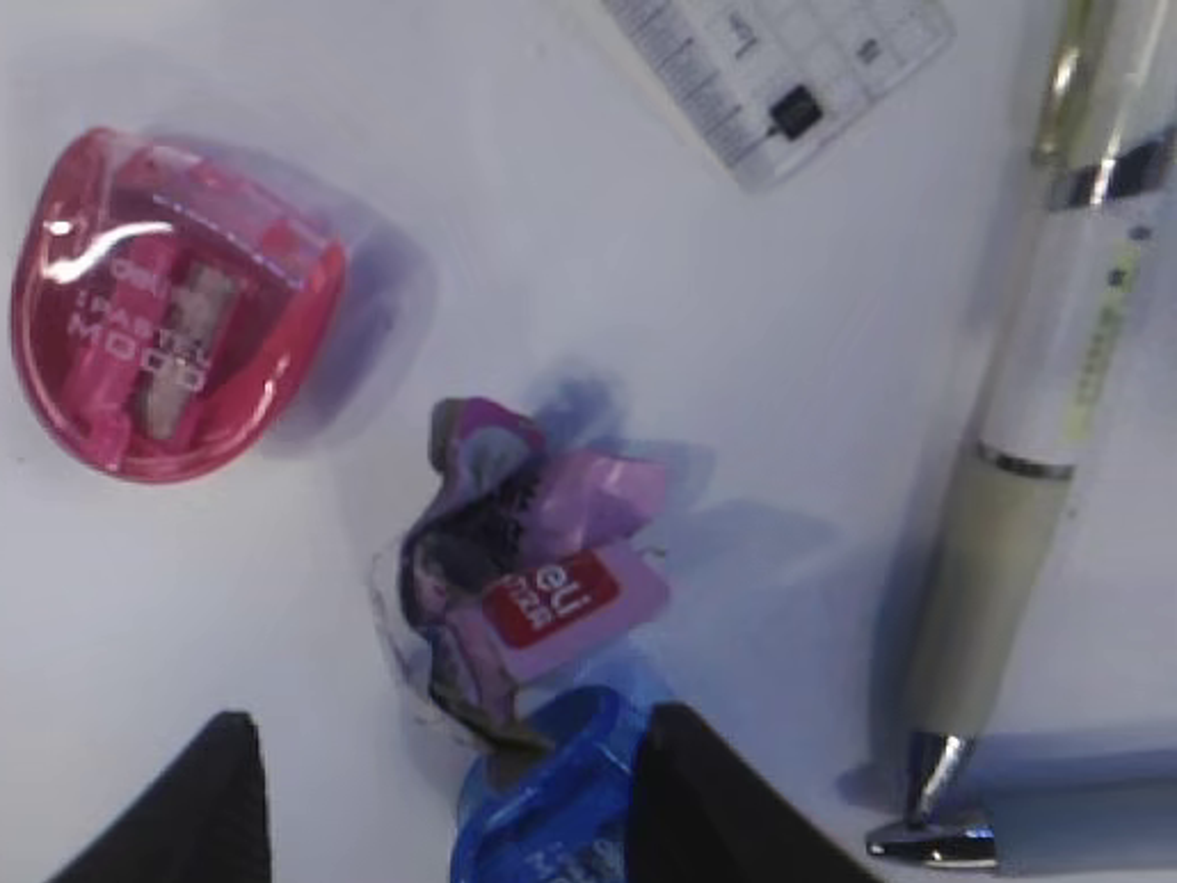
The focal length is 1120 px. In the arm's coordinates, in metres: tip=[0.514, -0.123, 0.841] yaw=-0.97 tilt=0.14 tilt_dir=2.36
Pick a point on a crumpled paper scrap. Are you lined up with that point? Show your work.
Crumpled paper scrap: pixel (503, 586)
Spot straight below the gripper: (450, 684)
Offset right in the image ≈ 0.005 m
Offset up in the image ≈ 0.007 m
Image right, in the arm's axes = (cos(yaw), sin(yaw)) = (cos(-0.97), sin(-0.97)) = (0.565, -0.825)
Image up, in the arm's axes = (-sin(yaw), cos(yaw)) = (0.825, 0.565)
Move = offset right · image right + offset up · image up = 0.005 · (0.565, -0.825) + 0.007 · (0.825, 0.565) = (0.009, 0.000) m
New position = tip + move = (0.514, -0.123) + (0.009, 0.000) = (0.523, -0.123) m
Length of the move = √(0.009² + 0.000²) = 0.009 m
Lined up (within 0.02 m)? 0.009 < 0.02, so yes
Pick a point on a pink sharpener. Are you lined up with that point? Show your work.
Pink sharpener: pixel (172, 309)
Spot straight below the gripper: (450, 684)
Offset right in the image ≈ -0.038 m
Offset up in the image ≈ 0.037 m
Image right, in the arm's axes = (cos(yaw), sin(yaw)) = (cos(-0.97), sin(-0.97)) = (0.565, -0.825)
Image up, in the arm's axes = (-sin(yaw), cos(yaw)) = (0.825, 0.565)
Move = offset right · image right + offset up · image up = -0.038 · (0.565, -0.825) + 0.037 · (0.825, 0.565) = (0.009, 0.052) m
New position = tip + move = (0.514, -0.123) + (0.009, 0.052) = (0.523, -0.071) m
Length of the move = √(0.009² + 0.052²) = 0.053 m
Lined up (within 0.02 m)? 0.053 ≥ 0.02, so no
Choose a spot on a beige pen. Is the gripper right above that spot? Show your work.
Beige pen: pixel (1052, 410)
Spot straight below the gripper: (450, 684)
Offset right in the image ≈ 0.071 m
Offset up in the image ≈ 0.025 m
Image right, in the arm's axes = (cos(yaw), sin(yaw)) = (cos(-0.97), sin(-0.97)) = (0.565, -0.825)
Image up, in the arm's axes = (-sin(yaw), cos(yaw)) = (0.825, 0.565)
Move = offset right · image right + offset up · image up = 0.071 · (0.565, -0.825) + 0.025 · (0.825, 0.565) = (0.061, -0.044) m
New position = tip + move = (0.514, -0.123) + (0.061, -0.044) = (0.575, -0.167) m
Length of the move = √(0.061² + (-0.044)²) = 0.075 m
Lined up (within 0.02 m)? 0.075 ≥ 0.02, so no
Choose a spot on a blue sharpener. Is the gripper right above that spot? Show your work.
Blue sharpener: pixel (556, 842)
Spot straight below the gripper: (450, 684)
Offset right in the image ≈ 0.013 m
Offset up in the image ≈ -0.034 m
Image right, in the arm's axes = (cos(yaw), sin(yaw)) = (cos(-0.97), sin(-0.97)) = (0.565, -0.825)
Image up, in the arm's axes = (-sin(yaw), cos(yaw)) = (0.825, 0.565)
Move = offset right · image right + offset up · image up = 0.013 · (0.565, -0.825) + (-0.034) · (0.825, 0.565) = (-0.021, -0.030) m
New position = tip + move = (0.514, -0.123) + (-0.021, -0.030) = (0.493, -0.153) m
Length of the move = √((-0.021)² + (-0.030)²) = 0.037 m
Lined up (within 0.02 m)? 0.037 ≥ 0.02, so no
